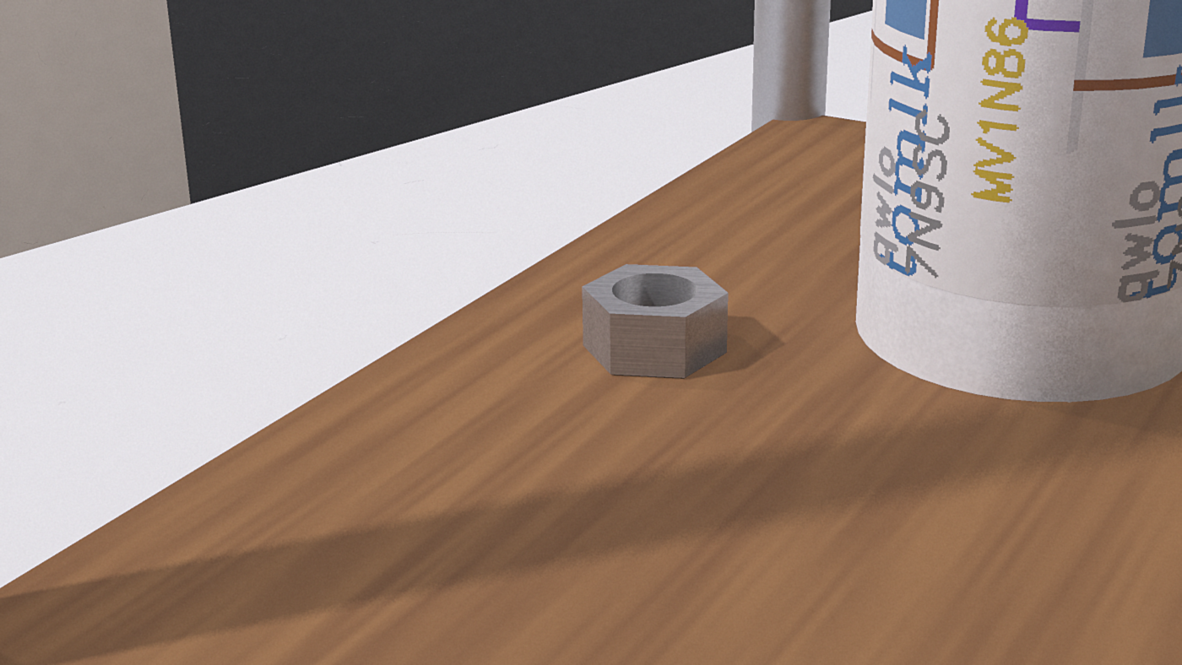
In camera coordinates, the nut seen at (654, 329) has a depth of 0.249 meters.
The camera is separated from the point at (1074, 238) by 0.233 meters.
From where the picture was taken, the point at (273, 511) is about 0.218 meters away.
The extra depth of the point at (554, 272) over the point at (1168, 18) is 0.069 meters.
